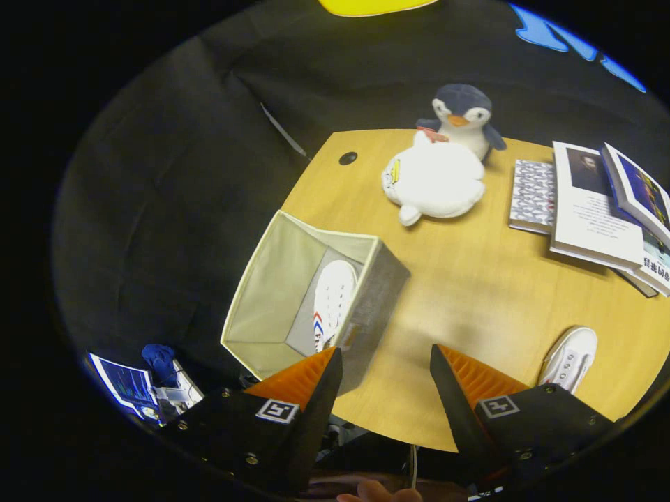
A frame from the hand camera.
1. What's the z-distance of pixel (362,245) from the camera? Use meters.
0.287 m
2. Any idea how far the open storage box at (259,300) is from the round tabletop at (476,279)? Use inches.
14.4 in
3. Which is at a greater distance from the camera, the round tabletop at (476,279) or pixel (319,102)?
pixel (319,102)
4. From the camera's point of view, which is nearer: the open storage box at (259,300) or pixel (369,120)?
the open storage box at (259,300)
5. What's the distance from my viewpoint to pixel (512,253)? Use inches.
11.7 in
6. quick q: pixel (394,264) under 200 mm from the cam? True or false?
false
